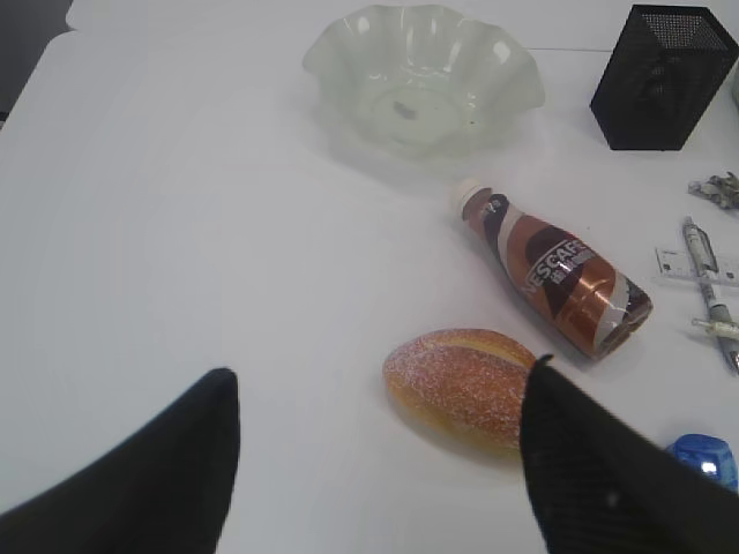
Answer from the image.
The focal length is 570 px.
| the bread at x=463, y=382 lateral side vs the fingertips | right |
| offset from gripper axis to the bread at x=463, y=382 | right by 49 mm, down by 105 mm |
